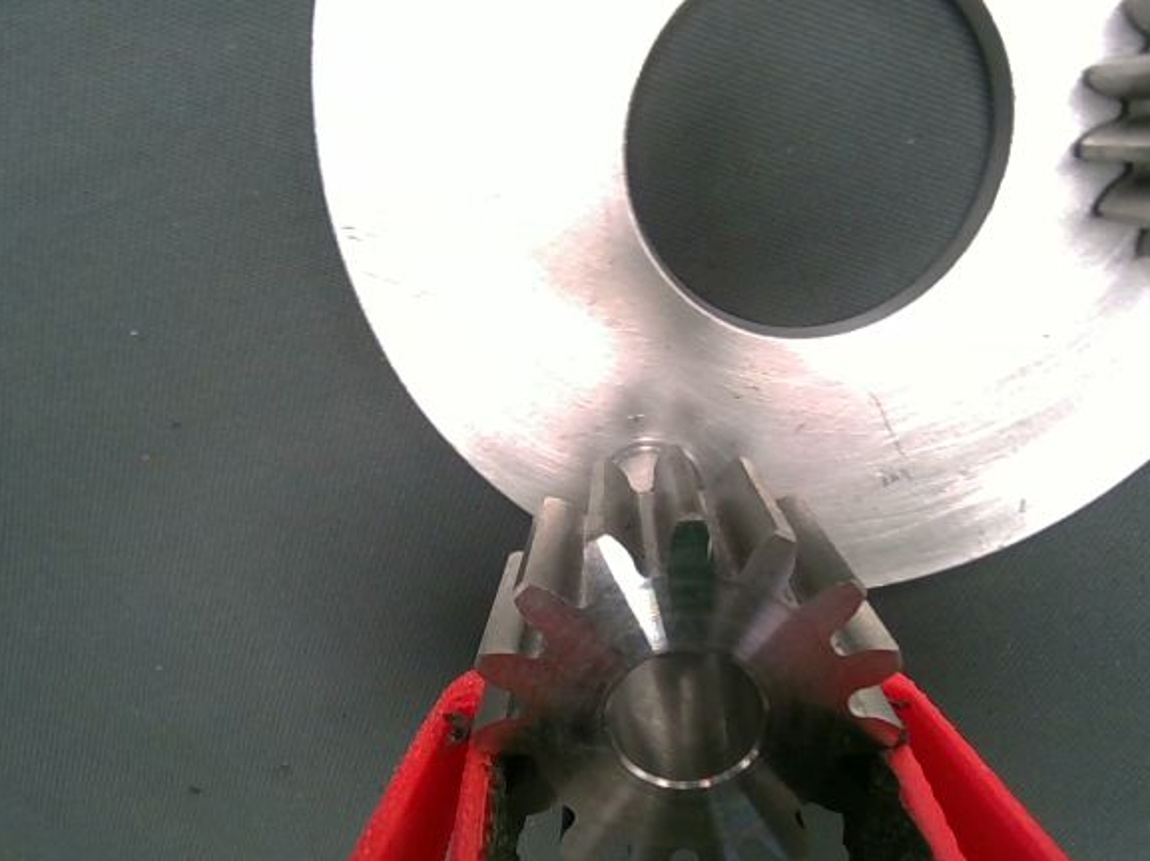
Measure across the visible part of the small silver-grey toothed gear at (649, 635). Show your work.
Real span ≈ 4.6 cm
Opposite edges: (547, 503), (806, 837)
Span in the image = √((806 − 547)² + (837 − 503)²) = 423 px
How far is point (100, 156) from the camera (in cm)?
11.7
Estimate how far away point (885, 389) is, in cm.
11.6
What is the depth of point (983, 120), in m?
0.10
